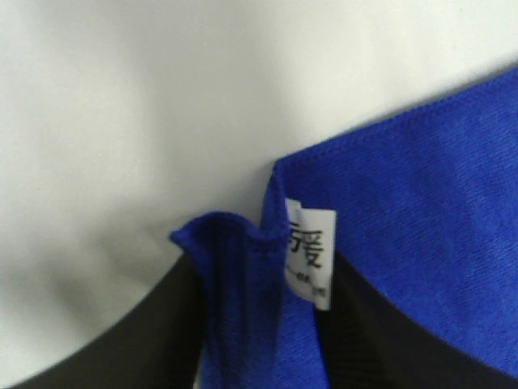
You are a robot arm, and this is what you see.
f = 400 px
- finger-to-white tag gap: 0.03 m
